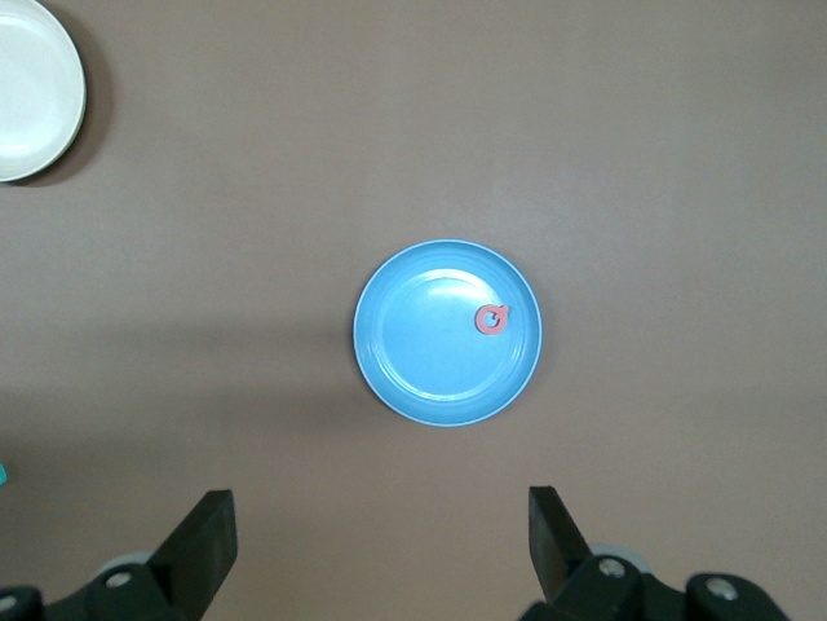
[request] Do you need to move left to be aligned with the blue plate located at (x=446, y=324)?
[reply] No.
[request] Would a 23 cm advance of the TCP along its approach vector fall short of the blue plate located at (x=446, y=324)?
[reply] Yes.
